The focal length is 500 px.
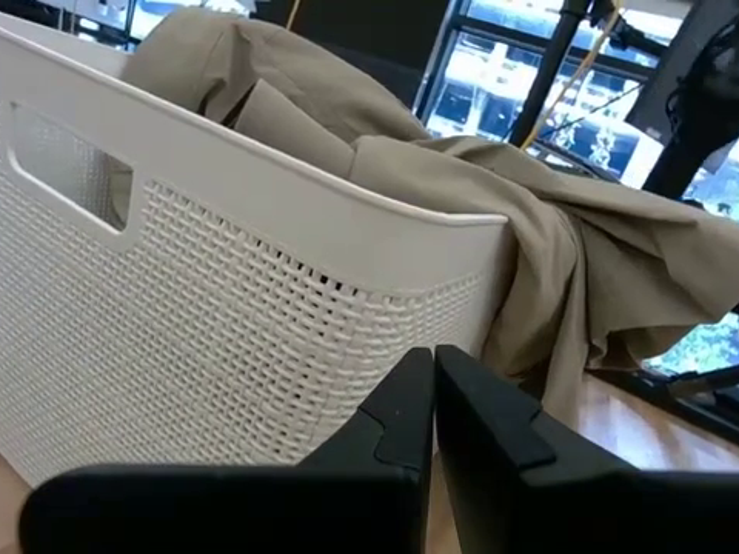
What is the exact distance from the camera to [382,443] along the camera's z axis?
64 mm

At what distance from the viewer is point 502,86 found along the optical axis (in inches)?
116.43

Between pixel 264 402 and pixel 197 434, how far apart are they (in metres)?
0.038

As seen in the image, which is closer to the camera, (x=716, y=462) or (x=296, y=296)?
(x=296, y=296)

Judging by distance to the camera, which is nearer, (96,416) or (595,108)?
(96,416)

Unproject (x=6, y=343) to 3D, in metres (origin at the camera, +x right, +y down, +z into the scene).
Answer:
(-0.176, 0.032, 0.240)

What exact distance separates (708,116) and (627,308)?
0.470 m

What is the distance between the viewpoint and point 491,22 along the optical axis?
2989 mm

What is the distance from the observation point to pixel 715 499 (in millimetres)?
33

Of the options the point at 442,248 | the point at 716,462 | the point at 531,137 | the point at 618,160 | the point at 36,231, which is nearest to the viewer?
the point at 442,248

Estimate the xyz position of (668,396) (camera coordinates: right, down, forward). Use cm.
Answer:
(42.4, 16.9, 69.3)

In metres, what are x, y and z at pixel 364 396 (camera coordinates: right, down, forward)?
(-0.002, 0.038, 0.158)

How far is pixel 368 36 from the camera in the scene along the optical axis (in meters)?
2.897

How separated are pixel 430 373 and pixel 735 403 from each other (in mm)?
839

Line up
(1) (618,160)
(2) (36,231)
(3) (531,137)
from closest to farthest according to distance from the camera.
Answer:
1. (2) (36,231)
2. (3) (531,137)
3. (1) (618,160)

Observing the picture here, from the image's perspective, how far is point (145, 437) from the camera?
197mm

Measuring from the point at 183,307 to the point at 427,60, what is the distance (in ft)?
9.955

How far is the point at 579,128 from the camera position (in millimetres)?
2951

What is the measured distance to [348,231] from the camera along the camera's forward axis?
0.441 ft

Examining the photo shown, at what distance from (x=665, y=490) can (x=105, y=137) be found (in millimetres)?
194

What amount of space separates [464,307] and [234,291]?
0.086 metres

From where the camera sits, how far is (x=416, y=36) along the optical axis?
2.875m
